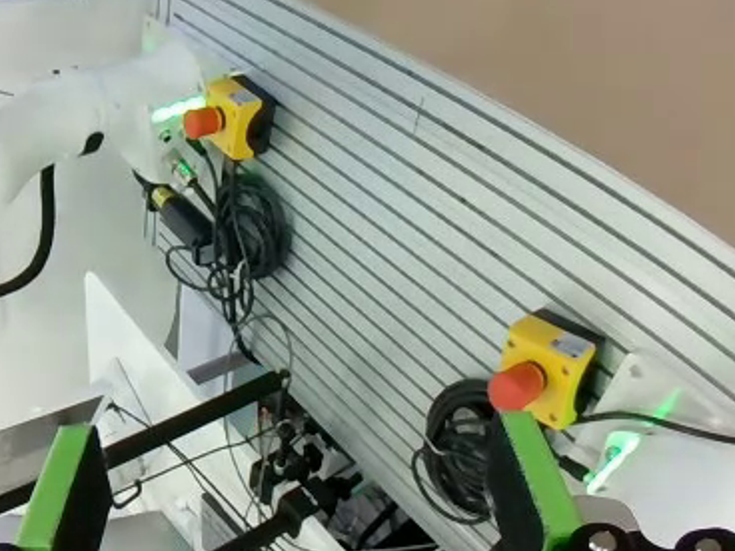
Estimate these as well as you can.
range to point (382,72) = 72 cm
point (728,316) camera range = 53 cm
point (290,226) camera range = 93 cm
